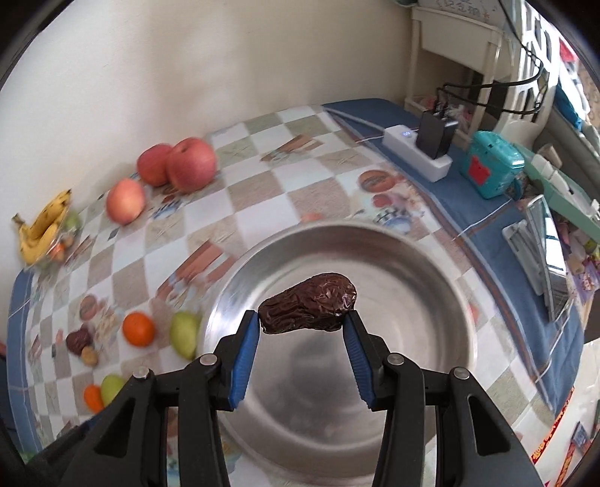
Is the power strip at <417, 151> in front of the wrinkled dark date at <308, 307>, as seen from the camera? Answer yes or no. No
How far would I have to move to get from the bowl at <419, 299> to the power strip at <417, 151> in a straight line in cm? My estimate is 21.6 centimeters.
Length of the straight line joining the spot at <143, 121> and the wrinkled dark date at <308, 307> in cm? My estimate is 45.1 centimeters.
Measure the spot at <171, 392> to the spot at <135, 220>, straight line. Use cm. Looks like 33.3 centimeters.
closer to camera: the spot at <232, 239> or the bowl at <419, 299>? The bowl at <419, 299> is nearer.
